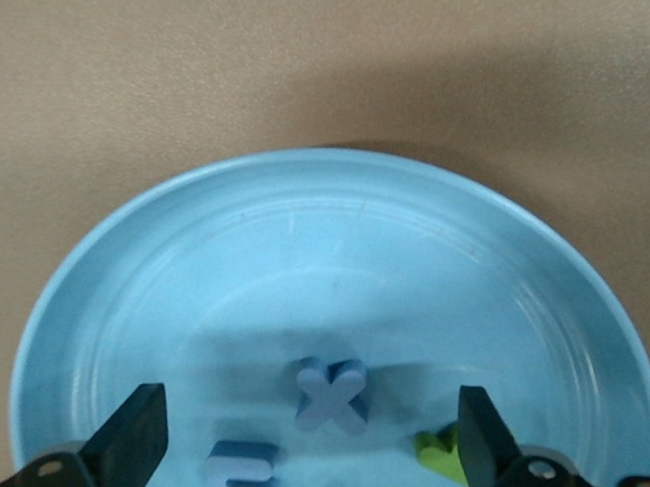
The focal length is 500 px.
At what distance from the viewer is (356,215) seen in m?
0.15

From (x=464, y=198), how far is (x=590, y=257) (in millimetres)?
56

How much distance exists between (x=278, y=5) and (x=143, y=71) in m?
0.05

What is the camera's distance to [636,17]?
136 mm

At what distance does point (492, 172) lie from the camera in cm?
15.2

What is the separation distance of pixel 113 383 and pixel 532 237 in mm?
146

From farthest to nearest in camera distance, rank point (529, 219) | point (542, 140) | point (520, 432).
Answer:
1. point (520, 432)
2. point (542, 140)
3. point (529, 219)

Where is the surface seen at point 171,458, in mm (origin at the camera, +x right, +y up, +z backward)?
(-56, -79, -188)

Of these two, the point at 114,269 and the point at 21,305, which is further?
the point at 21,305

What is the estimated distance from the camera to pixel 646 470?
143 mm

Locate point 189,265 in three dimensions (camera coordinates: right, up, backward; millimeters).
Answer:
(-44, -7, -163)

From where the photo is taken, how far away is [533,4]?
138 millimetres

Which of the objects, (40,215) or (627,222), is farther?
(40,215)

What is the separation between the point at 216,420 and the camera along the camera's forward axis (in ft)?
0.60

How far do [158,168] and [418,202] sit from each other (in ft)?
0.28

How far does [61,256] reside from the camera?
0.17m

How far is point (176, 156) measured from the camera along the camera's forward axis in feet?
0.53

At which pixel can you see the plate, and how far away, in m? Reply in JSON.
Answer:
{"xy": [352, 233], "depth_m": 0.156}
